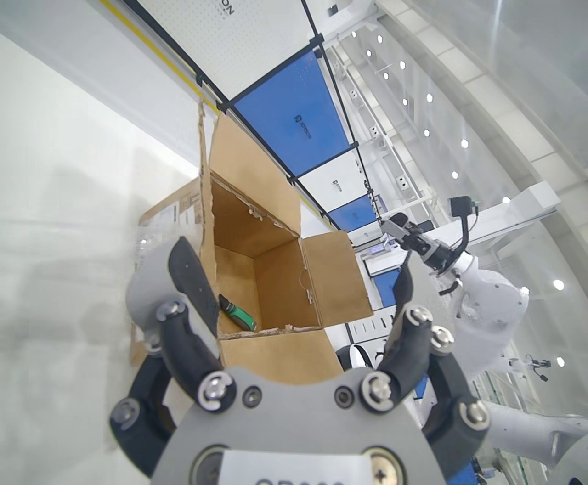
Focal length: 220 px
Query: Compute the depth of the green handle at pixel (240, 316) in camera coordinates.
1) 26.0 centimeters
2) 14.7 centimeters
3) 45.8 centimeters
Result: 3
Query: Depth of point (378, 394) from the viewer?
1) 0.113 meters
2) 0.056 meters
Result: 2
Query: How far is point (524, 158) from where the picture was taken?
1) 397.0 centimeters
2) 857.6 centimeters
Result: 1
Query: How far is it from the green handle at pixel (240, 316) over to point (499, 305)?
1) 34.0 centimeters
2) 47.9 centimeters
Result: 2
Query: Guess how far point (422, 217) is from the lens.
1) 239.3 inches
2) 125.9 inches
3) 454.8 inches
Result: 1
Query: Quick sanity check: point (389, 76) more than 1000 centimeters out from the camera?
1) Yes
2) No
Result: 2
